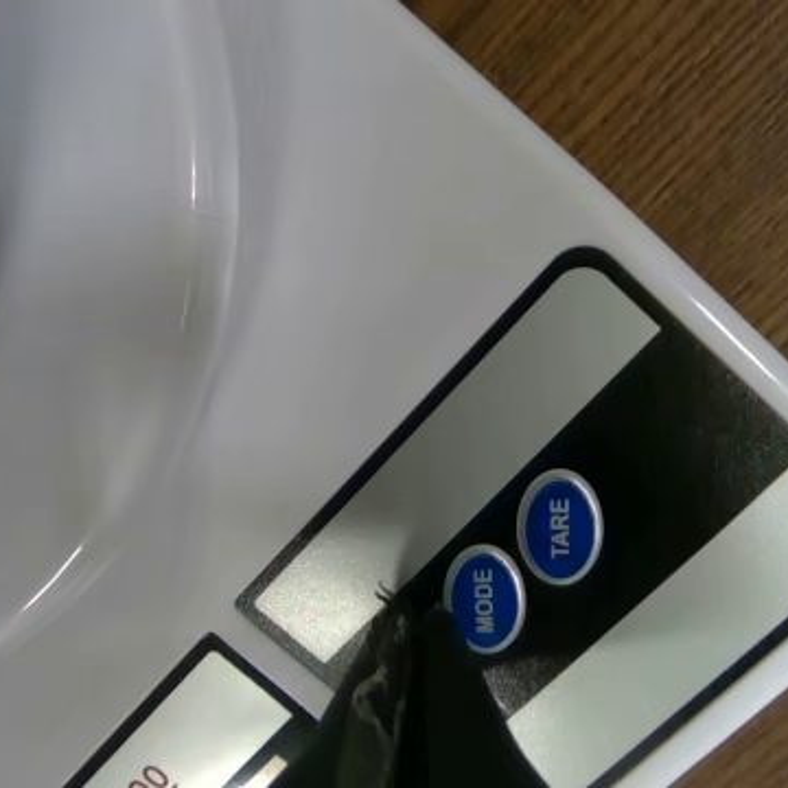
Operator: how far should the hand go to the side and up or down to be in front of the white scale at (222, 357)
No need to be exact. Reply in plain English.
Robot: 3cm to the left and 4cm up to line up with the white scale.
